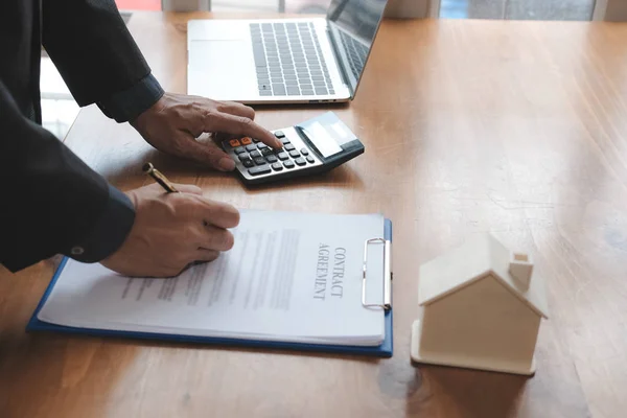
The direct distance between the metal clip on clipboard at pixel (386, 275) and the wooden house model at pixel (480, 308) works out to 5.3 inches.
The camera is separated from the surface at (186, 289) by 42.8 inches.
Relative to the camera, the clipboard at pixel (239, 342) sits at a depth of 40.8 inches.
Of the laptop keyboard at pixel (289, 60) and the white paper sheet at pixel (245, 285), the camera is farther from the laptop keyboard.
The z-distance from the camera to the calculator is 50.6 inches.
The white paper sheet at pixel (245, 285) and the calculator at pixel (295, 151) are 9.3 inches apart.
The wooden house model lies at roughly 38.8 inches from the camera.
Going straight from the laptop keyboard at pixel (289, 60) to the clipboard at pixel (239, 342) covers 22.4 inches.
